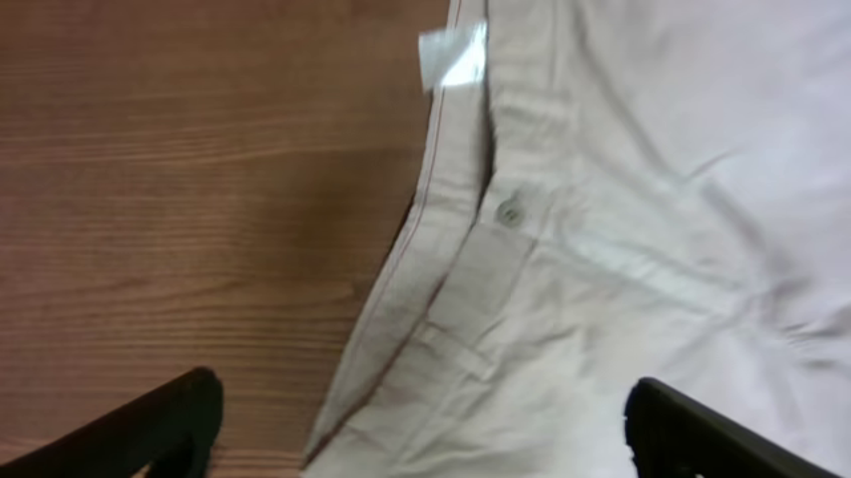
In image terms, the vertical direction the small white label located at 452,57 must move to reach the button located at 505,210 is down.
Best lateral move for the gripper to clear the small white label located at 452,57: left.
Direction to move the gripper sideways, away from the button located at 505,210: left.
